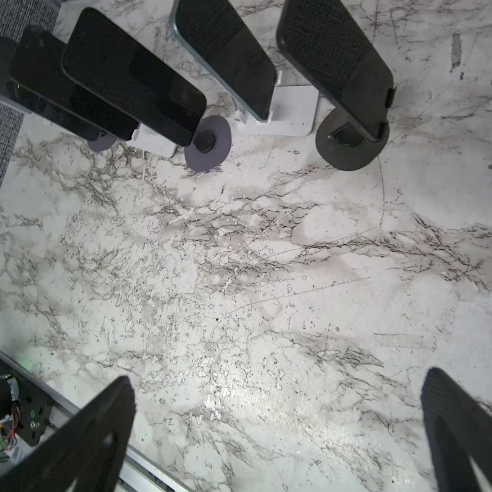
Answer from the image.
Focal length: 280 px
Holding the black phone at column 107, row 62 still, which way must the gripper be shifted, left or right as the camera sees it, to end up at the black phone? left
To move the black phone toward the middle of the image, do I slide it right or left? right
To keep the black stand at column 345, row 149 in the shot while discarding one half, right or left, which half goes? left
